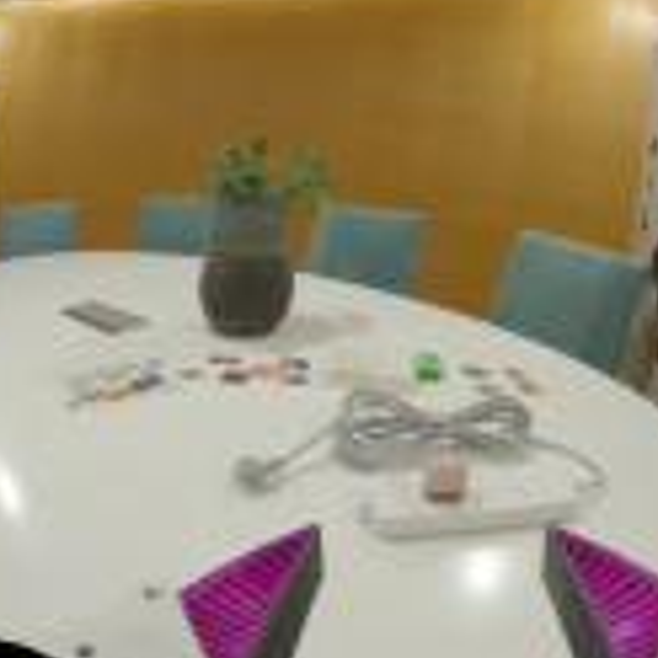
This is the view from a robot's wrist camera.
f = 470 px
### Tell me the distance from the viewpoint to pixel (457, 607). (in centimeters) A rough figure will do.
About 33cm

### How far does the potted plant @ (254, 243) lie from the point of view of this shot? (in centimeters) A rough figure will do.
About 88cm

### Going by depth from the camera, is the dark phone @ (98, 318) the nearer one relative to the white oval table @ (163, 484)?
No

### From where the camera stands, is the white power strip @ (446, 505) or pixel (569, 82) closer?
The white power strip @ (446, 505)

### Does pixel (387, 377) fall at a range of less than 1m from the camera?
Yes

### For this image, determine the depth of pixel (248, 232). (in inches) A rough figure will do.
About 34in

